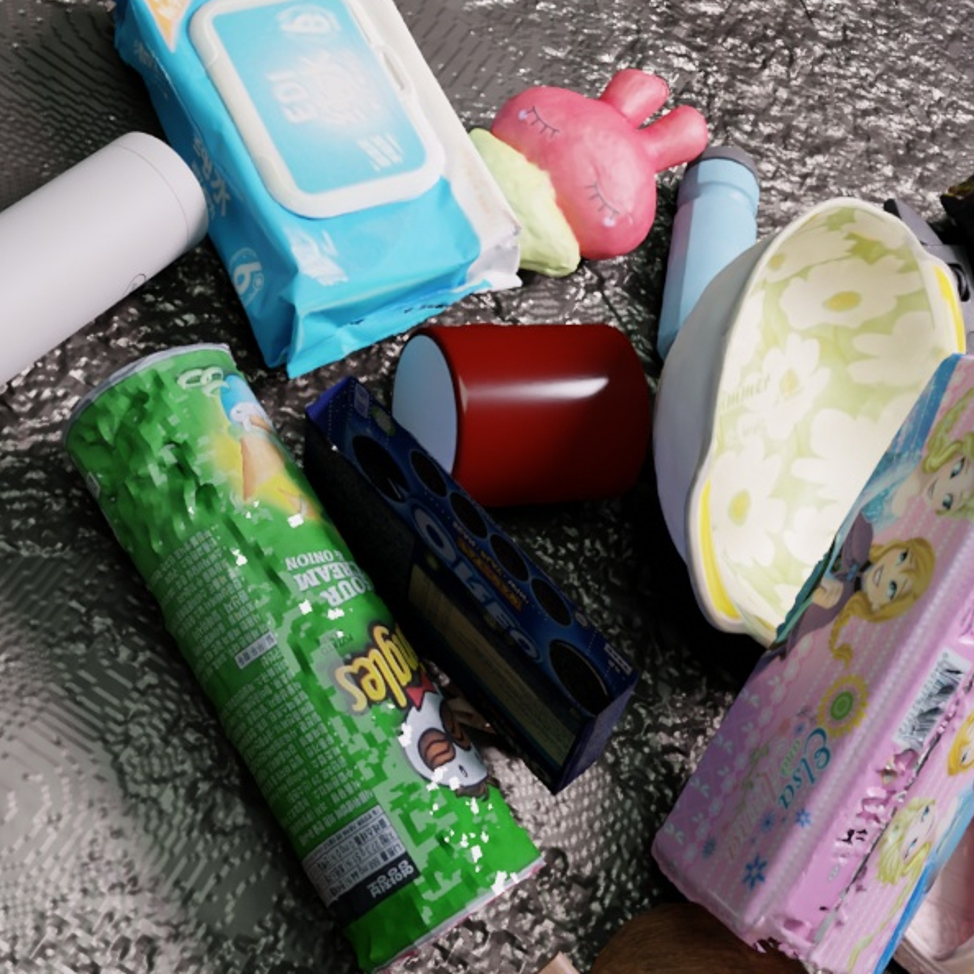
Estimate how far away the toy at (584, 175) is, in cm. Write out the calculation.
Edge pixels: (500, 107), (647, 234)
Real size ≈ 9.1 cm
Size in the image = √((647 − 500)² + (234 − 107)²) = 194 px
Focal length ≈ 1500 px
Depth = focal length × real size ÷ size in the image = 1500 × 9.1 ÷ 194 = 70.4 cm
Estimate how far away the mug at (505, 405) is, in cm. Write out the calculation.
Edge pixels: (391, 412), (650, 412)
Real size ≈ 10.7 cm
Size in the image = 650 − 391 = 259 px
Depth = focal length × real size ÷ size in the image = 1500 × 10.7 ÷ 259 = 62.0 cm
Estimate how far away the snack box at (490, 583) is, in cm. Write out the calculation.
Edge pixels: (306, 410), (610, 740)
Real size ≈ 16.1 cm
Size in the image = √((610 − 306)² + (740 − 410)²) = 449 px
Depth = focal length × real size ÷ size in the image = 1500 × 16.1 ÷ 449 = 53.8 cm
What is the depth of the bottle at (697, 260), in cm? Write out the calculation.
Edge pixels: (700, 154), (667, 353)
Real size ≈ 9.7 cm
Size in the image = √((700 − 667)² + (353 − 154)²) = 202 px
Depth = focal length × real size ÷ size in the image = 1500 × 9.7 ÷ 202 = 72.0 cm
